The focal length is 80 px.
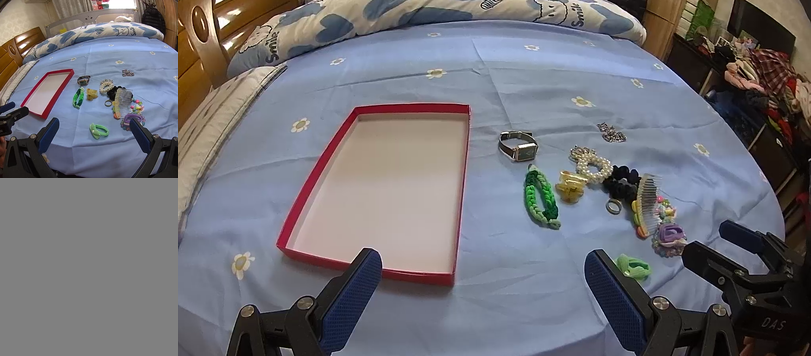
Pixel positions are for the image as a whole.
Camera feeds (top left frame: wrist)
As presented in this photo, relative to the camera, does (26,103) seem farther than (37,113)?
Yes

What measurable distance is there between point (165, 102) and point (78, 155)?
0.29 m

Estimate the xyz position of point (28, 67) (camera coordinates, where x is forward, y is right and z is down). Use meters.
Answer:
(0.756, -0.690, -0.258)

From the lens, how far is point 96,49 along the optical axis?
2.041 ft

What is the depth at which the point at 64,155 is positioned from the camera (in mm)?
165

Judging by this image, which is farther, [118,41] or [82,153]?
[118,41]

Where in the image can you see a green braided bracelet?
(78, 98)

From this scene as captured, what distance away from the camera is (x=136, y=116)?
0.619 ft

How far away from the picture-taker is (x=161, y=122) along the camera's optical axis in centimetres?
15.1

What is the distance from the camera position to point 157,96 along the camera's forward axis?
21.8cm

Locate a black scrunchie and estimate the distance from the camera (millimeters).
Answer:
(112, 92), 271 millimeters

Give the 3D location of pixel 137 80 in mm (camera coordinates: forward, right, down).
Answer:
(297, 194, -38)

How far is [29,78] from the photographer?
1.985 feet

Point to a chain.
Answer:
(128, 73)

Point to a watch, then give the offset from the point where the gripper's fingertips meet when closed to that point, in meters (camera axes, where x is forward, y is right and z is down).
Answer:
(83,80), offset (0.228, -0.032, -0.080)

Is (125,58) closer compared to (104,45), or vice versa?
(125,58)

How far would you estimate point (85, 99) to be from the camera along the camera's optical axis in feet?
0.97

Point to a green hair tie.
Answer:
(98,130)

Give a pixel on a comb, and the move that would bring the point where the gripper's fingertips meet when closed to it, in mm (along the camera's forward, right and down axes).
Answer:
[123,104], offset (101, 92, -1)

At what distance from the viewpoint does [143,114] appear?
0.19 m

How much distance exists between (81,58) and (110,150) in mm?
550

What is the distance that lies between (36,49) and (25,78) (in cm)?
51.8

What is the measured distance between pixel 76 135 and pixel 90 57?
0.47 meters
